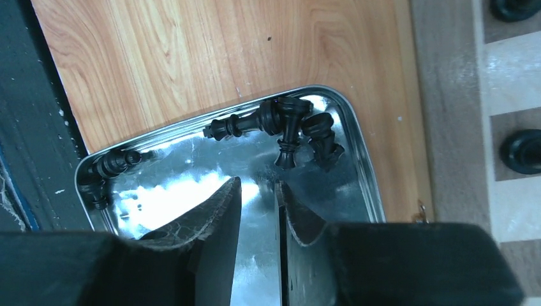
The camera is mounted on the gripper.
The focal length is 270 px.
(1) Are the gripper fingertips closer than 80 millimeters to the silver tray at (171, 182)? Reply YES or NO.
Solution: YES
